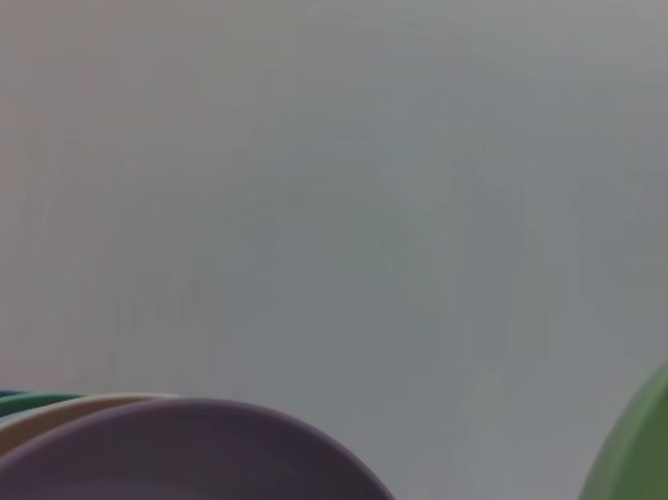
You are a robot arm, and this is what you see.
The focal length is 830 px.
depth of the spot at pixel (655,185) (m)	0.50
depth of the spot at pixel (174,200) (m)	0.41
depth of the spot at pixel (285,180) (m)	0.43
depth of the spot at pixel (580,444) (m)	0.47
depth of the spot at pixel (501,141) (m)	0.47
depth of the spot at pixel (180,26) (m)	0.42
